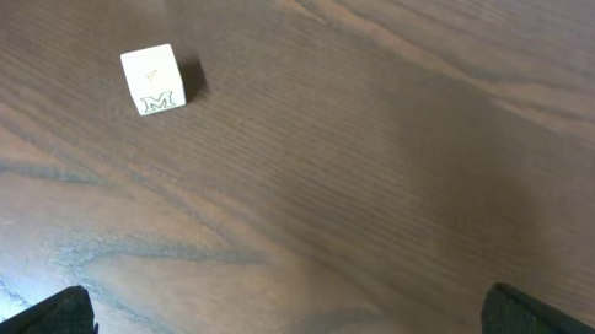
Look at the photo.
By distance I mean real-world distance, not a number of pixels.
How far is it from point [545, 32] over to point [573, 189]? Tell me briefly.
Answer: About 137mm, straight-line.
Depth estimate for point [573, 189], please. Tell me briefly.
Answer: About 299mm.
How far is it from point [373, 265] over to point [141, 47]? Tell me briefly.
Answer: approx 213mm
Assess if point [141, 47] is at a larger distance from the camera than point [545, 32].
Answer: no
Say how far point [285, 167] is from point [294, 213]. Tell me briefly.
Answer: It's about 31mm.
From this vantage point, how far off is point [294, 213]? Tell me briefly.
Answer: Point [294, 213] sits about 255mm away.
